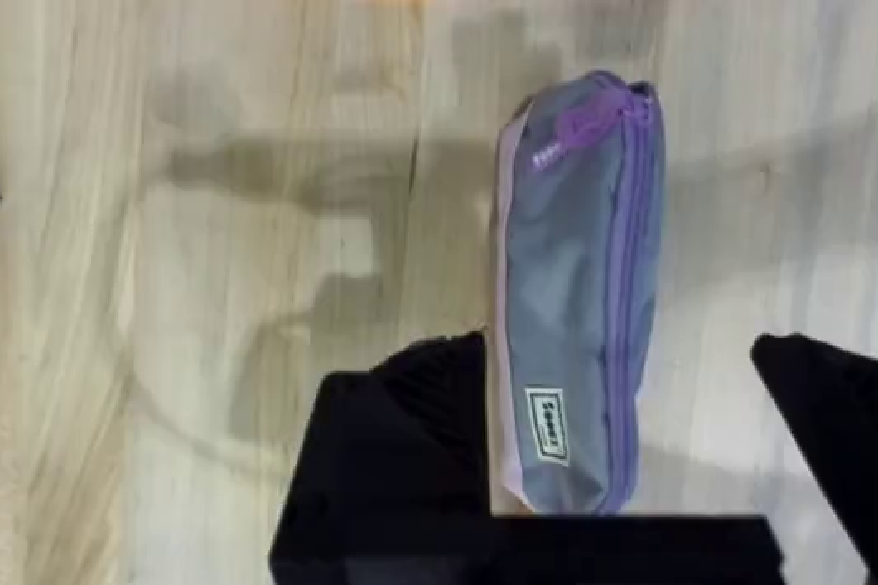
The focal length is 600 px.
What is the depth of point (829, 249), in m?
0.373
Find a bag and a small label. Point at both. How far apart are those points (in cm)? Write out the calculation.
Bag: at (582, 146), depth ≈ 25.8 cm
Small label: at (545, 396), depth ≈ 29.6 cm
Difference across the image ≈ 11.3 cm
Depth difference = 29.6 - 25.8 = 3.8 cm
Distance = √(difference across the image² + depth difference²) = √(11.3² + 3.8²) = 11.9 cm
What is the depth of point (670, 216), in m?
0.355
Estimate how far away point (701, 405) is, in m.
0.369
